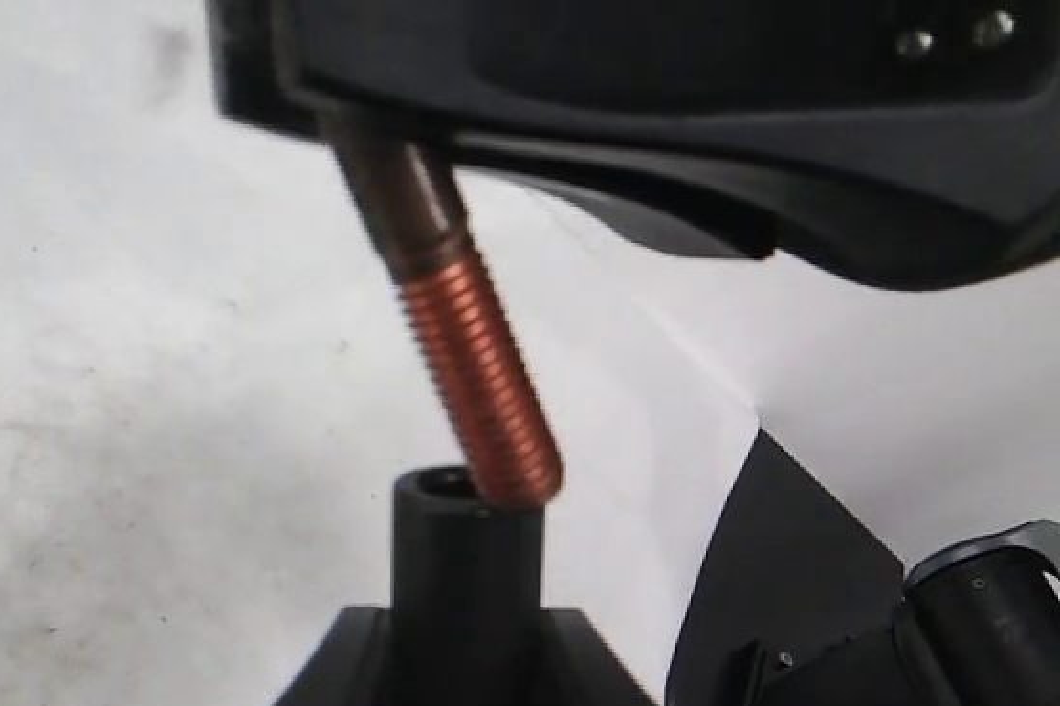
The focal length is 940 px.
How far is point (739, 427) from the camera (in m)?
0.731
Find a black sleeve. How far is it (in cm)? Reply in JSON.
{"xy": [465, 634], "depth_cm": 10.3}
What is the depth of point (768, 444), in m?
0.747
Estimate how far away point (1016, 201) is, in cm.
8.6
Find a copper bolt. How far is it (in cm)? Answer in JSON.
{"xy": [467, 366], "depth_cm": 8.9}
